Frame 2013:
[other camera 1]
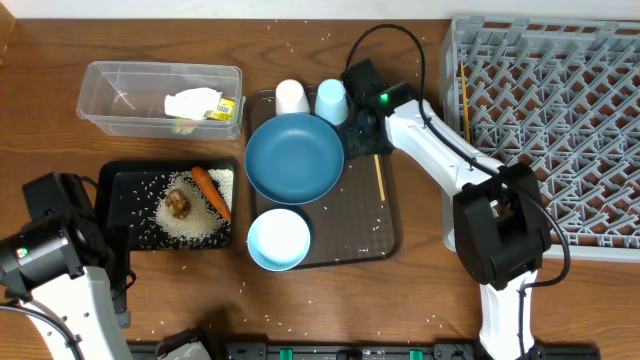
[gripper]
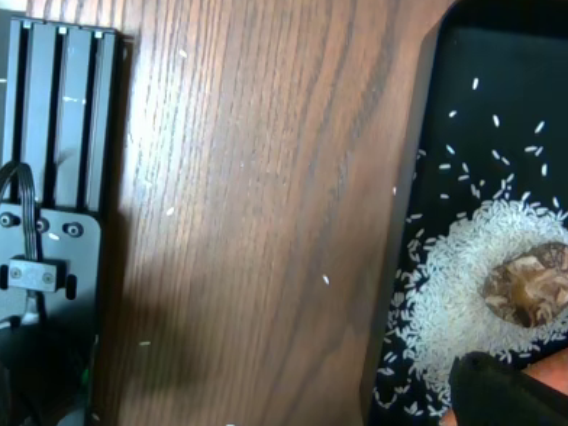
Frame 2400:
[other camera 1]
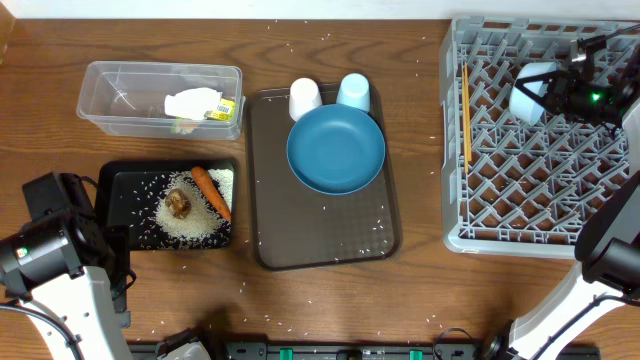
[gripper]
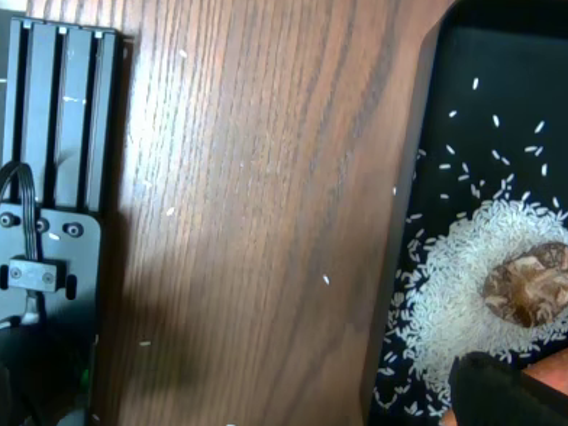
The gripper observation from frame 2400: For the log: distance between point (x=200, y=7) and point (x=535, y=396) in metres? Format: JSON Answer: {"answer_m": 0.26}
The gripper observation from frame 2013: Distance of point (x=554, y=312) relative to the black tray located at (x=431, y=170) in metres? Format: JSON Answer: {"answer_m": 0.11}
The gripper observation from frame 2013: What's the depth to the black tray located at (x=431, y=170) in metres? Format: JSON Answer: {"answer_m": 0.30}
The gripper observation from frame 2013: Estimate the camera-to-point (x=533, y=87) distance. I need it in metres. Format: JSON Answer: {"answer_m": 0.29}
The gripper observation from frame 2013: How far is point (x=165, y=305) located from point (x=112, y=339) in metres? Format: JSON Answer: {"answer_m": 0.04}
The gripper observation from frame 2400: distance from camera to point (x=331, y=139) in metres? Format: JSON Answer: {"answer_m": 0.29}
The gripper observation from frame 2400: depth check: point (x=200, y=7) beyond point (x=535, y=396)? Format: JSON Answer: {"answer": true}
